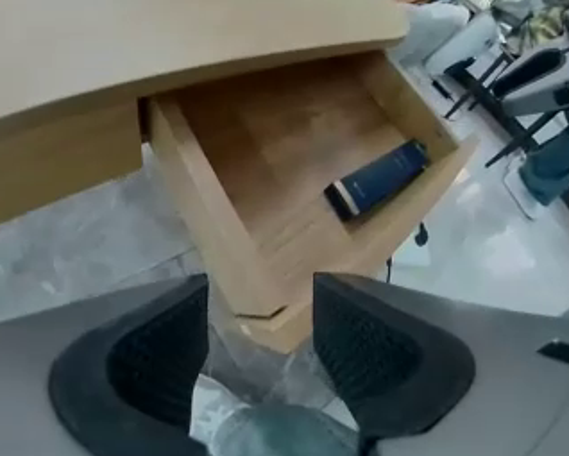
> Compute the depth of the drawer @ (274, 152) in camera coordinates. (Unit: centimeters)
29.2 cm
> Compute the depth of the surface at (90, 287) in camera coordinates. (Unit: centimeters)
46.8 cm
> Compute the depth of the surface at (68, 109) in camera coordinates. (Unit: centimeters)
11.6 cm
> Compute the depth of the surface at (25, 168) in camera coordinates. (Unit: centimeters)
14.7 cm
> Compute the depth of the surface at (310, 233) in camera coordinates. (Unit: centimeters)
28.2 cm
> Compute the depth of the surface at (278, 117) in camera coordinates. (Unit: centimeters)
30.8 cm
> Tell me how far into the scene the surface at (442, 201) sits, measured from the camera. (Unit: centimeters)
91.5 cm
